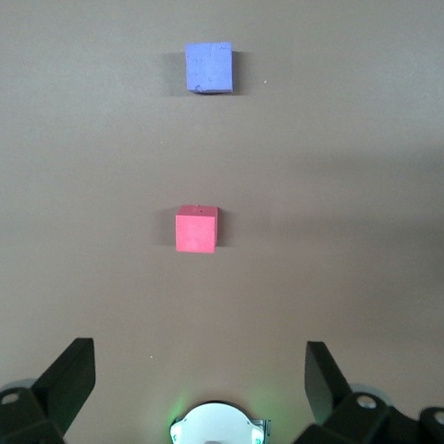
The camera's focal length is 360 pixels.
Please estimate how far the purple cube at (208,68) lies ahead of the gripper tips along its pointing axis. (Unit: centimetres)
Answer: about 33.6 centimeters
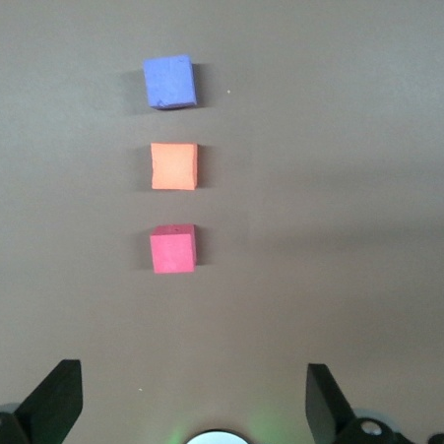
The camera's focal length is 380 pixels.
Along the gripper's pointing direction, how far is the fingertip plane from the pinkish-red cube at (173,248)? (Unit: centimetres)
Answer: about 40.0 centimeters
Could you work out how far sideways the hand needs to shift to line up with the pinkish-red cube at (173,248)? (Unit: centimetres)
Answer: left 5.6 centimeters
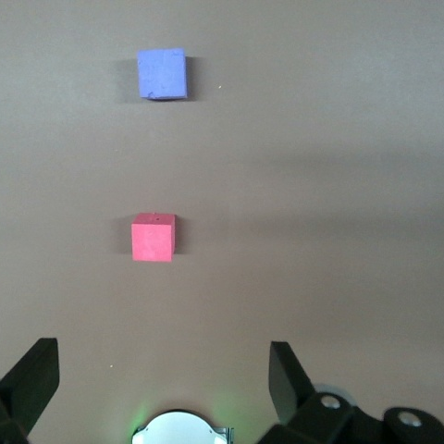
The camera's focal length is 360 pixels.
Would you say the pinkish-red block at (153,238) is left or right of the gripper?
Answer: left
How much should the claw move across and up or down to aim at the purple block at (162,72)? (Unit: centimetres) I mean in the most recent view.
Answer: left 2.3 centimeters; up 23.6 centimeters
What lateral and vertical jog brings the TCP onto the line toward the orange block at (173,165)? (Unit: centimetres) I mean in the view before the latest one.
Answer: left 5.3 centimeters; up 13.3 centimeters
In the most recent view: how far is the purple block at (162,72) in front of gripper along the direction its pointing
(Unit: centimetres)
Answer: about 32.7 centimeters
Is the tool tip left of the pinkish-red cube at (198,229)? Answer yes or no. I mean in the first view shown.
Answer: no
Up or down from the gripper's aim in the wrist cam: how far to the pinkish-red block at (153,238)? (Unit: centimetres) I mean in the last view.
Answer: up 1.1 centimeters
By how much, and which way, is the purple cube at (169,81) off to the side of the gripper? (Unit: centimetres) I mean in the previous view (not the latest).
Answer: left 5.4 centimeters
